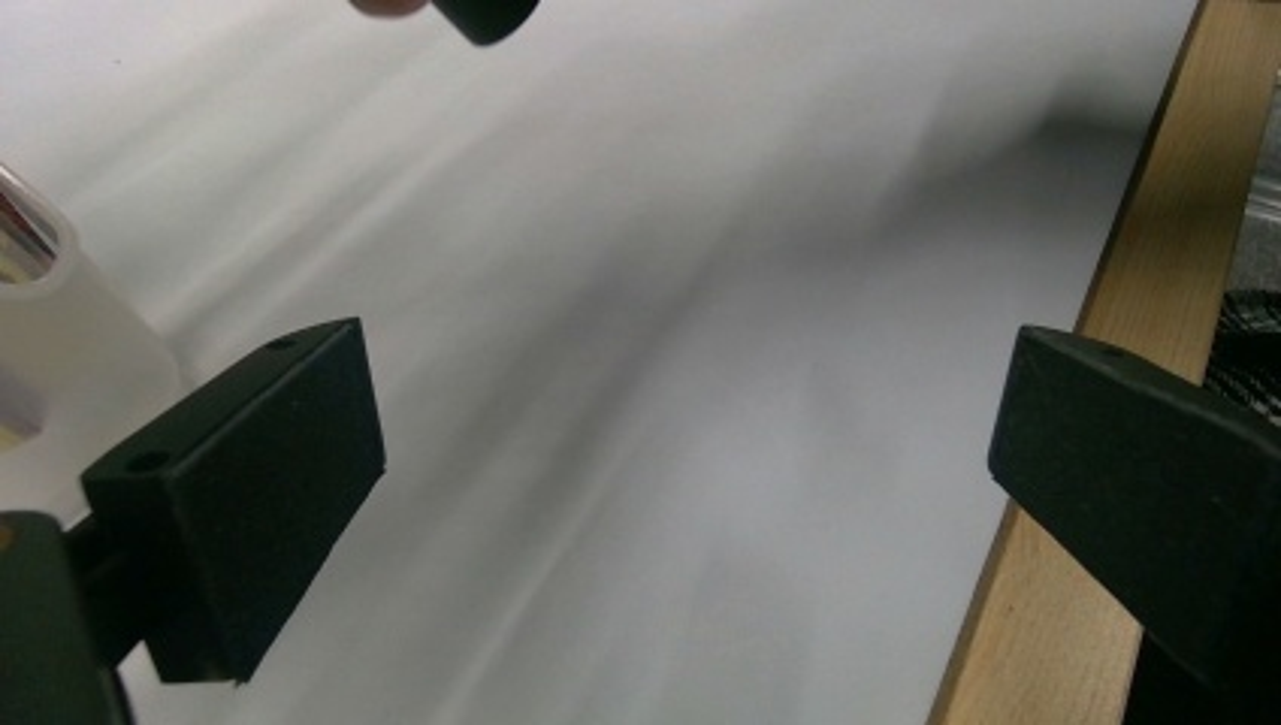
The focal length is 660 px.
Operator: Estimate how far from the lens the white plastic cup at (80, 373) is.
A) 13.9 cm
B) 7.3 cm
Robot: A
